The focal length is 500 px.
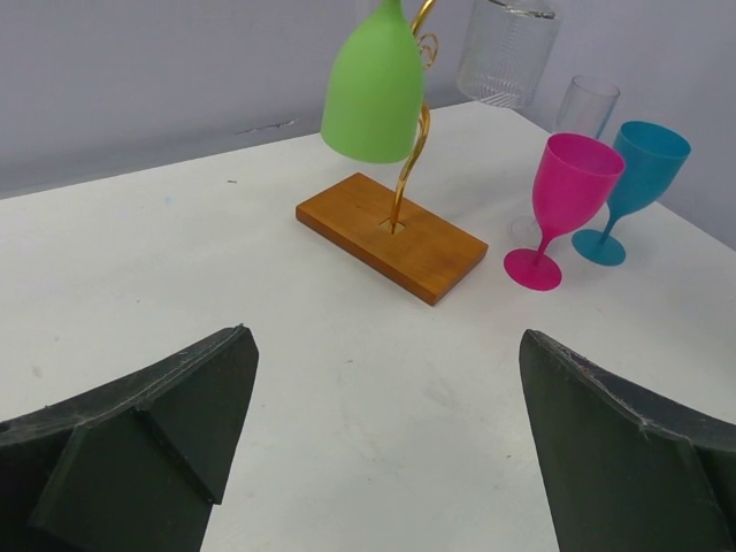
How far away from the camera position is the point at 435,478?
0.408m

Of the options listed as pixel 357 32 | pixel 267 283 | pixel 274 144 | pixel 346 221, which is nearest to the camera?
pixel 357 32

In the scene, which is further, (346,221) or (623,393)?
(346,221)

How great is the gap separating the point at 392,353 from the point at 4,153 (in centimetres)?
52.2

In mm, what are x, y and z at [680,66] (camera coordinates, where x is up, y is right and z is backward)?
(319, 474, -724)

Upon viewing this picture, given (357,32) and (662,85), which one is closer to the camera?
(357,32)

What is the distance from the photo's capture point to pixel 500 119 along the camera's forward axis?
910mm

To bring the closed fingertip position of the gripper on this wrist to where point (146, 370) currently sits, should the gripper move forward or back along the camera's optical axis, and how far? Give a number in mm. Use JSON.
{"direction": "back", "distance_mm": 41}

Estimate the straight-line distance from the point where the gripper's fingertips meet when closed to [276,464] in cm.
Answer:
30.0

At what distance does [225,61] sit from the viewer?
69.5 centimetres

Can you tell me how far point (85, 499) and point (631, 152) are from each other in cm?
59.4

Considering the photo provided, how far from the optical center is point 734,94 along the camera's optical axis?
0.677 metres

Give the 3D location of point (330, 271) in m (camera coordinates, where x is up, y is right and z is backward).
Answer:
(0.004, -0.042, -0.571)

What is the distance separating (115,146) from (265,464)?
49.9 centimetres

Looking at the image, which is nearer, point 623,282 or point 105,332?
point 105,332

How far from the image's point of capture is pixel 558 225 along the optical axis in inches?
20.97

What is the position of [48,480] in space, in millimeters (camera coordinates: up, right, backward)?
(-27, -42, -67)

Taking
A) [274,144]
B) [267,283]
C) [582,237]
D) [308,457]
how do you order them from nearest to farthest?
[308,457], [267,283], [582,237], [274,144]

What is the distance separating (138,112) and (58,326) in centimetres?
32.8

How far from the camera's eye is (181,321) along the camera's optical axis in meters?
0.498

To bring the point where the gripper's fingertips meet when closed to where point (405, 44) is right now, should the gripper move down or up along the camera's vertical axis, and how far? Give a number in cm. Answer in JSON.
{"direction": "up", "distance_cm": 19.1}

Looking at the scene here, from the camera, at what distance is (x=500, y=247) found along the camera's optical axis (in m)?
0.636

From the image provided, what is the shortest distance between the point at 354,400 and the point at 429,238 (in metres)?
0.234

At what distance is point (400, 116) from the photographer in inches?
15.54

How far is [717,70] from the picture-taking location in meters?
0.687

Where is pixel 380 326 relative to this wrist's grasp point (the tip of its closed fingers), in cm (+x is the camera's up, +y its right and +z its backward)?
(-3.4, 0.8, -37.2)

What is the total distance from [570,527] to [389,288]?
1.526 feet
